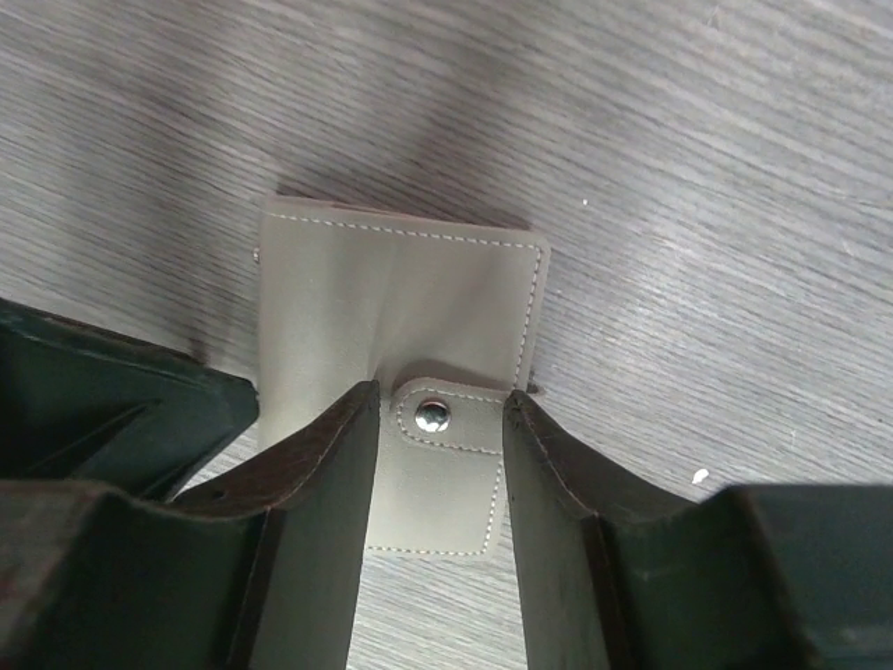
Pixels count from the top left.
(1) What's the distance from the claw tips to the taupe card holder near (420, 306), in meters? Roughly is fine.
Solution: 0.03 meters.
